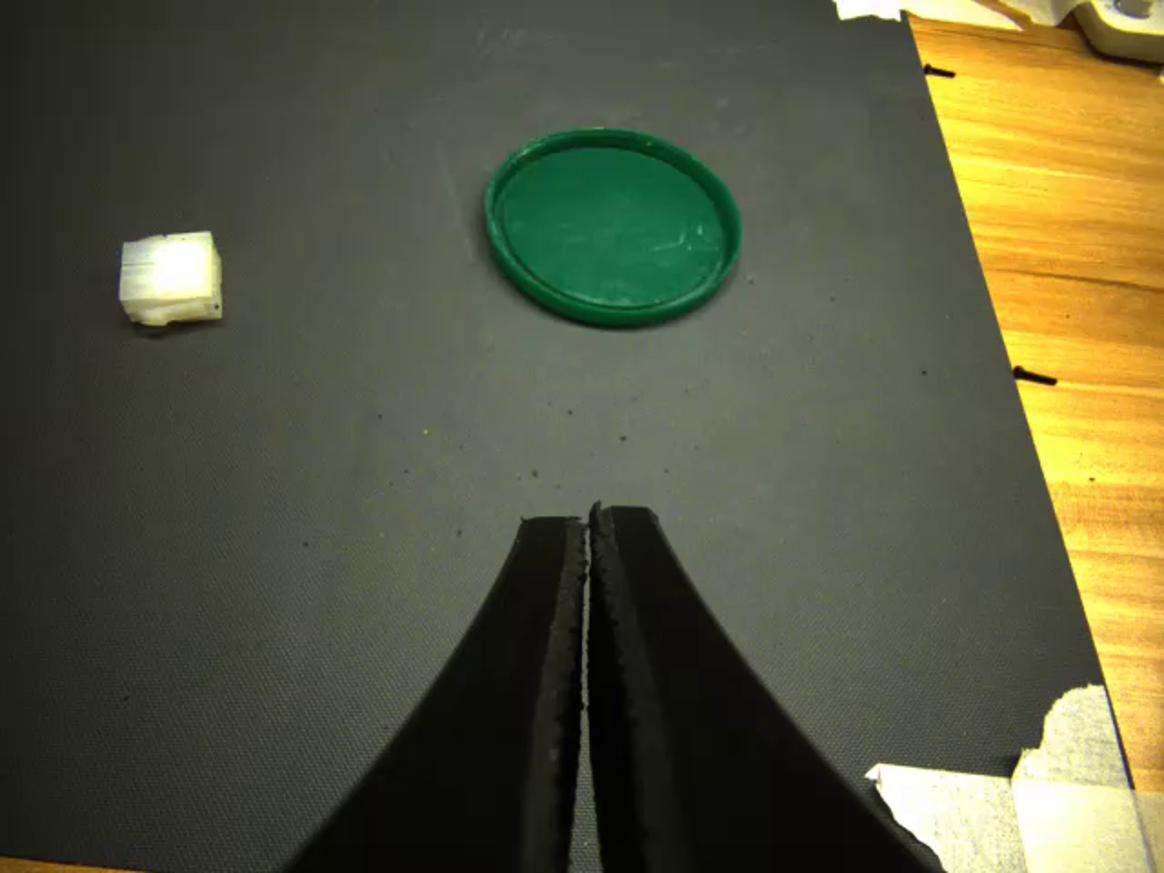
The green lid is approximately 9.7 cm in width.
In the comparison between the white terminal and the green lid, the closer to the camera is the white terminal.
